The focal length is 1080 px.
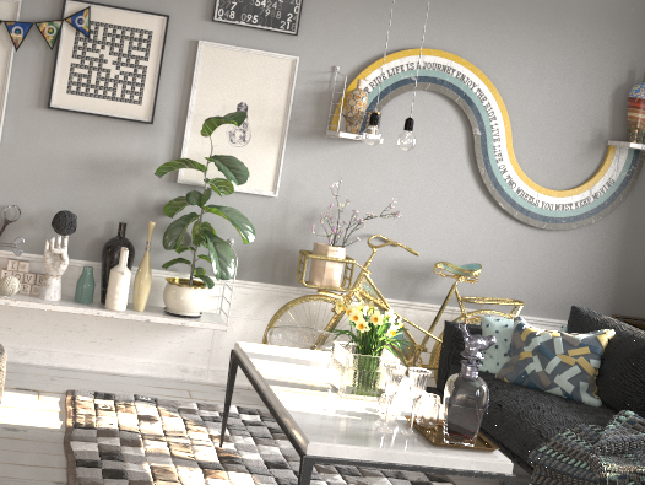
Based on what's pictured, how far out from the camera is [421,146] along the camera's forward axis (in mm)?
6344

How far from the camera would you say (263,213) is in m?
6.17

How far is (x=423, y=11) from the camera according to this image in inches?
246

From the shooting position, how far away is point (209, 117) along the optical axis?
6.00 metres

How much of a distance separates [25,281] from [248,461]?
1752 mm

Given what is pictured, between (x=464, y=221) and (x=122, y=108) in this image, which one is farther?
(x=464, y=221)

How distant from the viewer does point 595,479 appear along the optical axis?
419 cm

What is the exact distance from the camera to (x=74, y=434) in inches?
190

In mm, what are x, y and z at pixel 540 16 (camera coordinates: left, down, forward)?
(-1292, -1340, 6415)

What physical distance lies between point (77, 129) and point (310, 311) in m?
1.68

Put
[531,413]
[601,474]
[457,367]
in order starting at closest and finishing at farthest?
[601,474] → [531,413] → [457,367]

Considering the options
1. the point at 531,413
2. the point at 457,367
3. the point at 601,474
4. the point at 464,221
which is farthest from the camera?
the point at 464,221

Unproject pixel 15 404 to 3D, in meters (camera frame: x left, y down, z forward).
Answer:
(1.45, 0.76, 5.15)

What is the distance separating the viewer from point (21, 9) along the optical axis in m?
5.69

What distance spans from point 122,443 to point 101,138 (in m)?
1.85

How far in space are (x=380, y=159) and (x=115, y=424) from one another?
2.23m

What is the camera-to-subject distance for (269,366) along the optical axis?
4.52 metres

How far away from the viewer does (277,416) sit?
393 cm

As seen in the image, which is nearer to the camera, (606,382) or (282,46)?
(606,382)

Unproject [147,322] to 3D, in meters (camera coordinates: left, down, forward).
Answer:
(0.98, 0.44, 6.09)

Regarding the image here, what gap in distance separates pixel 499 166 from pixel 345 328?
132 centimetres

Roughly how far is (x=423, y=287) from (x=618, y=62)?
1809 mm

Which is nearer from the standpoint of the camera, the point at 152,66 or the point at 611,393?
the point at 611,393
